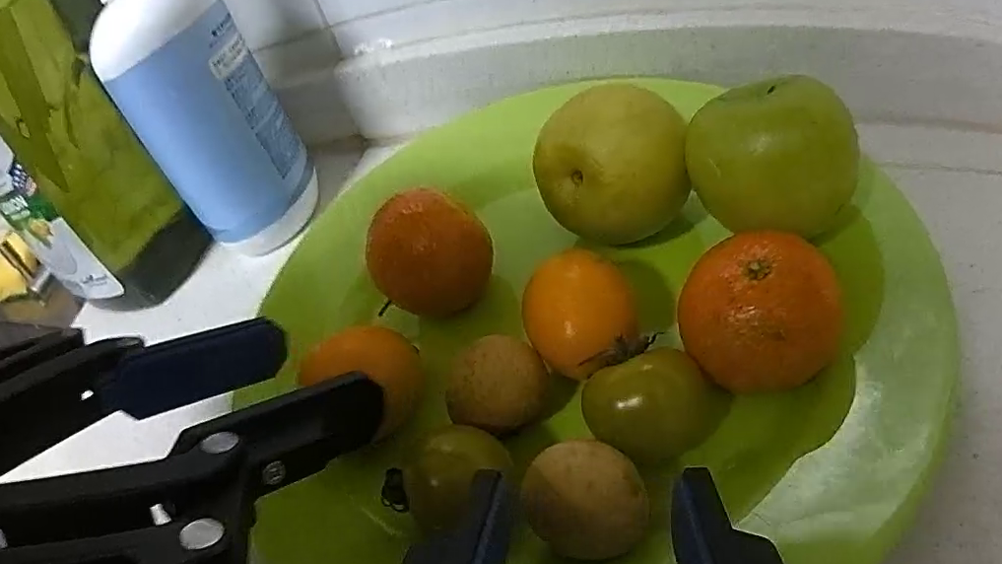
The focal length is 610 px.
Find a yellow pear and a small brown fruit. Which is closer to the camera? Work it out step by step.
Yellow pear: at (609, 163), depth ≈ 16.9 cm
Small brown fruit: at (584, 498), depth ≈ 12.4 cm
Compare the depths: 12.4 < 16.9
Closer to the camera: small brown fruit
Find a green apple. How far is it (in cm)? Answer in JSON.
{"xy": [774, 155], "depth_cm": 14.7}
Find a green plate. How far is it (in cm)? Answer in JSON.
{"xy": [907, 355], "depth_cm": 14.0}
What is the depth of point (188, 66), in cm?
17.6
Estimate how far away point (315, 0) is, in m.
0.24
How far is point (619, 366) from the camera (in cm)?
14.3
